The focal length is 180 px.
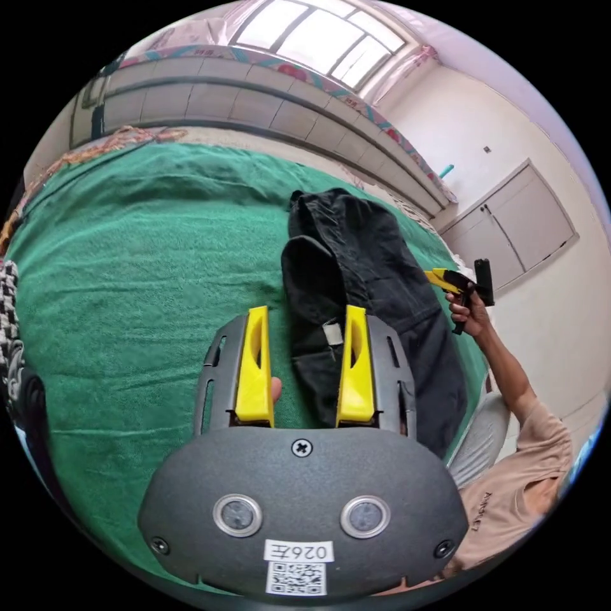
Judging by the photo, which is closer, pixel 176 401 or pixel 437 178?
pixel 176 401

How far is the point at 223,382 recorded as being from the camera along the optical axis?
70 mm

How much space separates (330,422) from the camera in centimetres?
14.6

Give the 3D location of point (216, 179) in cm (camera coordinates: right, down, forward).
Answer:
(-15.5, -22.3, 23.2)

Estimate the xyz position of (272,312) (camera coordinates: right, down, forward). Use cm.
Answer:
(-3.9, 0.2, 19.2)

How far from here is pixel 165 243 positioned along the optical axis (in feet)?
0.539

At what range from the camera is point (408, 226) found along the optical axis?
57.0 cm

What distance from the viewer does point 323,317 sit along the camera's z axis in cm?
20.1

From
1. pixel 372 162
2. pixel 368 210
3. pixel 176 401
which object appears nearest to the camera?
pixel 176 401

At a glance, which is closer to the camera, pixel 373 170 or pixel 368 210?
pixel 368 210

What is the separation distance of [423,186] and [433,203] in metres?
0.534

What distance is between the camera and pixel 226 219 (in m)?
0.223

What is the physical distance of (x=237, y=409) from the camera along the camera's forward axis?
6.2cm

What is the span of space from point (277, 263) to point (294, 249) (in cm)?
4.4

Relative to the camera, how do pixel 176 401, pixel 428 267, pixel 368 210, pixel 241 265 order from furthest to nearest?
pixel 428 267
pixel 368 210
pixel 241 265
pixel 176 401

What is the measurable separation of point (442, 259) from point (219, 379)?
982 millimetres

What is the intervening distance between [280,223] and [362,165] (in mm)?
1357

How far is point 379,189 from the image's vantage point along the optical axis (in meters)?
0.679

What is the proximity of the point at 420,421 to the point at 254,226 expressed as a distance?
39.3 cm

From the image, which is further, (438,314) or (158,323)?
(438,314)

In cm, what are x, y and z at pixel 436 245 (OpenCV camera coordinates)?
(67.0, -33.8, 74.9)

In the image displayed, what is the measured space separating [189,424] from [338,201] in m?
0.359

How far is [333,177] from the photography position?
1.395 feet
